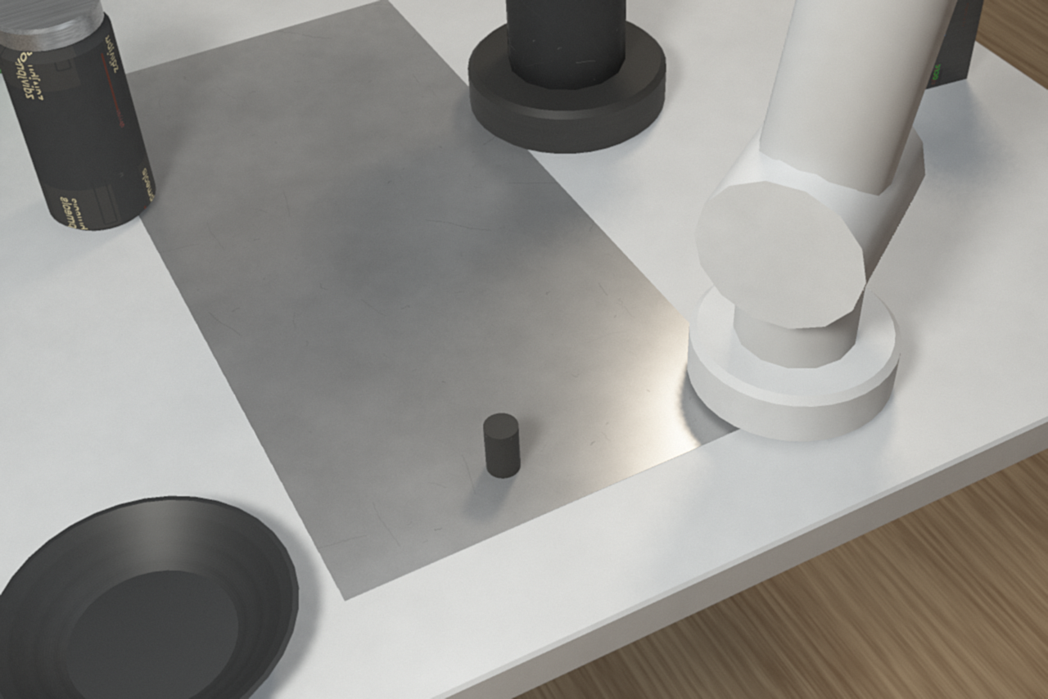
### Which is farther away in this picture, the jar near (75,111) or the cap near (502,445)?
the jar

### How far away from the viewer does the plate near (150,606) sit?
about 68.0 cm

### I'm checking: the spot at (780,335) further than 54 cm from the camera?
yes

